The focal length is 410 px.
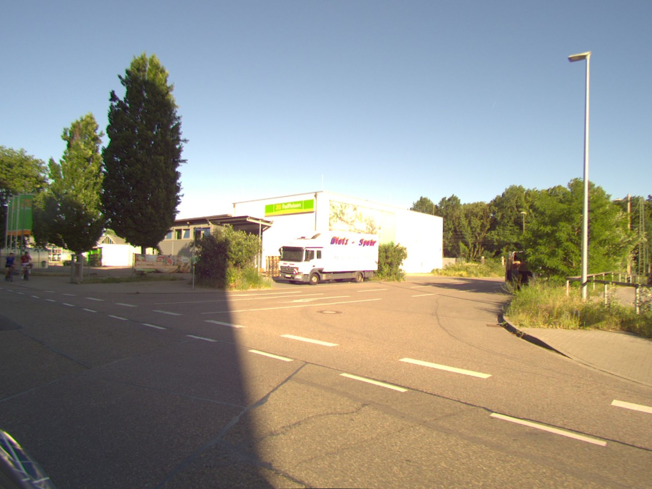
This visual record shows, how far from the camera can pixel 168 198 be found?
2740 centimetres

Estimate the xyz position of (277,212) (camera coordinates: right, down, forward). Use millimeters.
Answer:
(-5100, -3249, 43123)

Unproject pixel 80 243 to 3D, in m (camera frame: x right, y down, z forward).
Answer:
(-20.93, -0.11, 34.95)

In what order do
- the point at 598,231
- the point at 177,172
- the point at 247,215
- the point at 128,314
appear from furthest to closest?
the point at 247,215
the point at 177,172
the point at 598,231
the point at 128,314

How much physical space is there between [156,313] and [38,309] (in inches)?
135

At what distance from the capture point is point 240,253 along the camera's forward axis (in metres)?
23.9

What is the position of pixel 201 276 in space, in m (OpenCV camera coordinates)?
(-7.67, 1.93, 25.15)

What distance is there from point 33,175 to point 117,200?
2515 cm

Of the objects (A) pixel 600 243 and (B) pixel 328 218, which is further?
(B) pixel 328 218

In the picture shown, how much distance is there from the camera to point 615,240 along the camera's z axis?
19121 mm

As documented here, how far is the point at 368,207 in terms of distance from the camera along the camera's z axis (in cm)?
4484

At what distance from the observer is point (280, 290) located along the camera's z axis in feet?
82.1

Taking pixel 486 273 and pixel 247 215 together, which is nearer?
pixel 247 215

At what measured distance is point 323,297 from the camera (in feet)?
68.7

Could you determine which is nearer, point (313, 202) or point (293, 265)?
point (293, 265)

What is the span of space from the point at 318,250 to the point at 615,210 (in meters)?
16.5

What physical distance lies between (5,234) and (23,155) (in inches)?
324

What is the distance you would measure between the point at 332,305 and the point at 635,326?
33.4 ft

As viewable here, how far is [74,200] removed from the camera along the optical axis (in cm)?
3420

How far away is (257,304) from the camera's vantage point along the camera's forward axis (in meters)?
16.9

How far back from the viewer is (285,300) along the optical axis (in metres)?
18.9

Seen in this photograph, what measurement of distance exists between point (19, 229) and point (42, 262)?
535 inches

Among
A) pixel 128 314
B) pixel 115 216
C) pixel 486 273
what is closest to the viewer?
pixel 128 314
